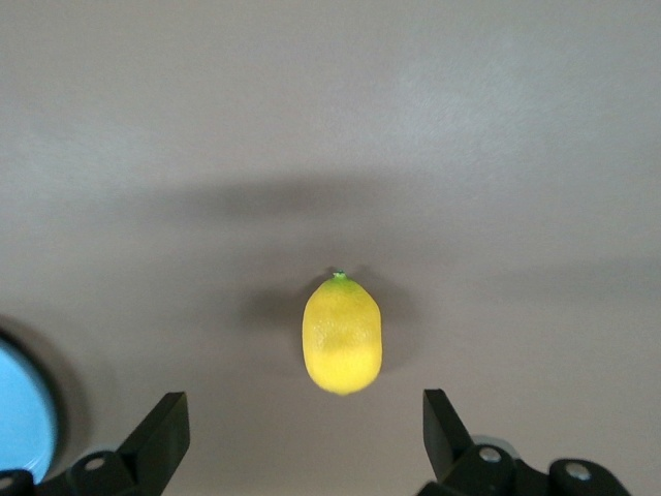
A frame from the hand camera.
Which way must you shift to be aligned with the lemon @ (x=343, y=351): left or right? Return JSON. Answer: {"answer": "right"}
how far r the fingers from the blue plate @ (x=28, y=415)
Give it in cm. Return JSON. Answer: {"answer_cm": 36.5}
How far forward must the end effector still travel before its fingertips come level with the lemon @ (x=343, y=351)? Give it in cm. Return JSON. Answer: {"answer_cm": 11.1}
